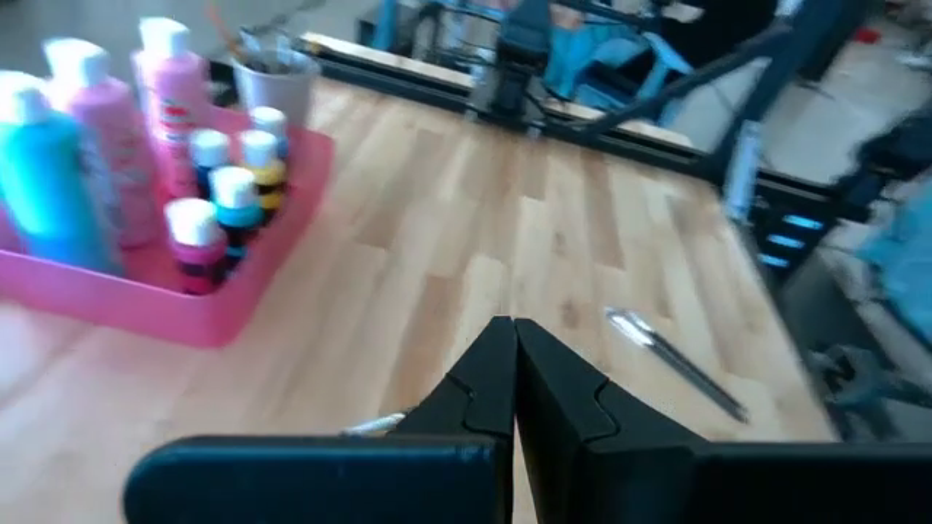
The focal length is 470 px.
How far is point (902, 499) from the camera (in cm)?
3.6
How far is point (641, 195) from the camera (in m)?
0.70
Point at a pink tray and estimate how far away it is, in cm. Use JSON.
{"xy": [140, 304], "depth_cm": 32.5}
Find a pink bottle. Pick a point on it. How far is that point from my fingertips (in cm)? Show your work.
Where the fingertips would meet: pixel (512, 348), depth ≈ 11.0 cm
Pink bottle: pixel (92, 95), depth ≈ 33.3 cm
Ahead = object depth - fingertip depth = 33.3 - 11.0 = 22.3 cm
Right of the fingertips ≈ -27.9 cm
Down from the fingertips ≈ -14.1 cm
Total distance = √(ahead² + right² + down²) = √(22.3² + (-27.9)² + (-14.1)²) = 38.4 cm
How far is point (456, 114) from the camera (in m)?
0.78
